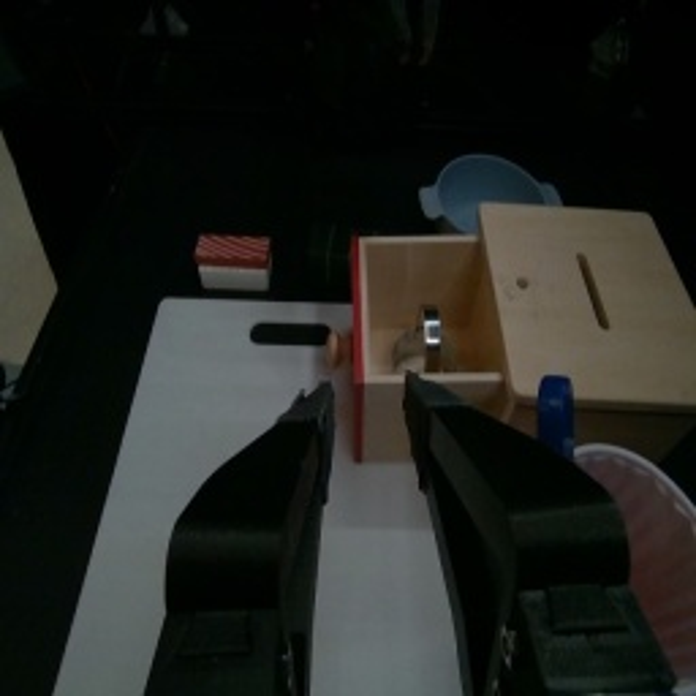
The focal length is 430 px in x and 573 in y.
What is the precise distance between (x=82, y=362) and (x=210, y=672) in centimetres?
40.2

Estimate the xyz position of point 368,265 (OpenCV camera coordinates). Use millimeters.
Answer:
(16, -53, 377)

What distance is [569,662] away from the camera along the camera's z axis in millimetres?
65

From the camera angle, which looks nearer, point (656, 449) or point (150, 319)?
point (656, 449)

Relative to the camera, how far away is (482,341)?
0.36 meters

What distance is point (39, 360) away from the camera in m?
0.39

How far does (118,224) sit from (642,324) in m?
0.53

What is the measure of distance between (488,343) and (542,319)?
0.04 meters

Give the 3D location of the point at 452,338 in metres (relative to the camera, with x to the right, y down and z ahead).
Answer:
(0.099, -0.005, 0.413)

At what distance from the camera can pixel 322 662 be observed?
28.2 centimetres

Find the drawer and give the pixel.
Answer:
(414, 319)

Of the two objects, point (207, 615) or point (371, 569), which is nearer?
point (207, 615)

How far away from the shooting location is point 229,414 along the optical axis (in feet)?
1.23

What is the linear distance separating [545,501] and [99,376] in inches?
16.14

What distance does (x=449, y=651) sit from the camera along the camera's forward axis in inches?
11.33

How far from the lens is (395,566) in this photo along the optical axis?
0.32 meters

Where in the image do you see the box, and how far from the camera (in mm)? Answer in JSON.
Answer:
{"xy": [577, 311], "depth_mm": 316}

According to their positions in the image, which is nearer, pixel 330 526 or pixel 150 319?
pixel 330 526

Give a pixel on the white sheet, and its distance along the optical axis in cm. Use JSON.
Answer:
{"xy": [164, 441], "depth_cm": 35.8}

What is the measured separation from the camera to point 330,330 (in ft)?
1.40
